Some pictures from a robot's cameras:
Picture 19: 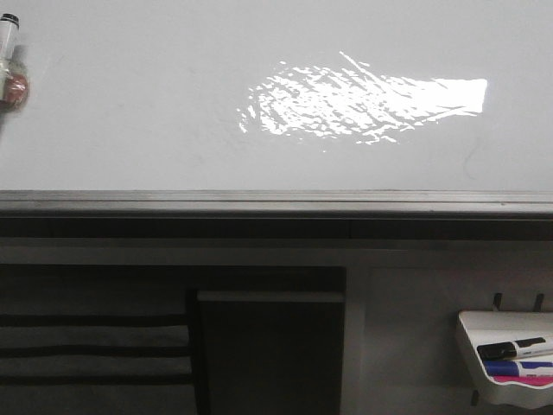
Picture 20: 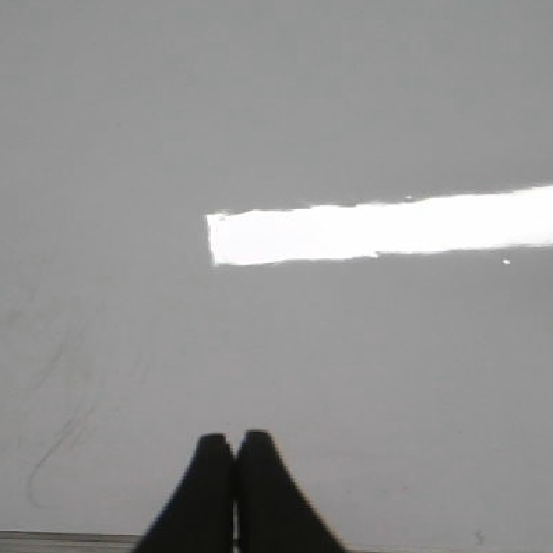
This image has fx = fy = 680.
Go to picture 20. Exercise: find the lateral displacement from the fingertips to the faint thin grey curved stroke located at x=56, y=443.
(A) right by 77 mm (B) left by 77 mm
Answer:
B
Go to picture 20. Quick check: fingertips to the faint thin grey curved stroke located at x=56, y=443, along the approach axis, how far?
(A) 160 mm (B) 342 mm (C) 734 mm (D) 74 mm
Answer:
A
